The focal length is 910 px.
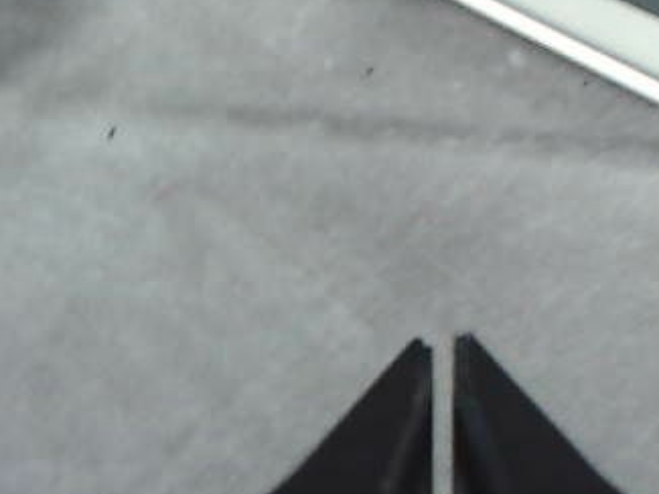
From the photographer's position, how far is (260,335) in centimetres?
37.7

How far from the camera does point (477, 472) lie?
98 millimetres

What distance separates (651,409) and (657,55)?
13.2 centimetres

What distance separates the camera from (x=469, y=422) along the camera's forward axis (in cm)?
9.9

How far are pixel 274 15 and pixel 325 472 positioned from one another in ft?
1.289

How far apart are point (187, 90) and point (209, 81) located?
0.037ft

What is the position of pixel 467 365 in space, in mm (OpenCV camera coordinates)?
(17, 14, 112)

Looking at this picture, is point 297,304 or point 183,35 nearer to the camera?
point 297,304

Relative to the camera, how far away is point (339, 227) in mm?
389

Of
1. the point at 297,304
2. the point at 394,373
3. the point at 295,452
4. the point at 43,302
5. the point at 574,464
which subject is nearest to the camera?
the point at 574,464

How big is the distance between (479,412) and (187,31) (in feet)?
1.303

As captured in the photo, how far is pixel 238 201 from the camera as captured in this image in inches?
16.09

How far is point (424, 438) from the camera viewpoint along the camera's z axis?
0.355 ft

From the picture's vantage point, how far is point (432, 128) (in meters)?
0.400

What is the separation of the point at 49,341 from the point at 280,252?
0.100 meters

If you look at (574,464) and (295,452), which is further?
(295,452)

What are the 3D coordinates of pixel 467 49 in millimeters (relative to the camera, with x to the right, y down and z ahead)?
(64, -92, 416)

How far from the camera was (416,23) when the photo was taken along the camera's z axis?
43.1 cm

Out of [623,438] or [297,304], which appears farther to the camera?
[297,304]

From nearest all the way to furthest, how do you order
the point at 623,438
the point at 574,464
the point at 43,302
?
the point at 574,464, the point at 623,438, the point at 43,302

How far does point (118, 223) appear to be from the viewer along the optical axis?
42.0 centimetres

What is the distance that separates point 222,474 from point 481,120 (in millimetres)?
179

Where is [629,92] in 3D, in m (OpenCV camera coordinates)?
(0.130, -0.067, 0.382)
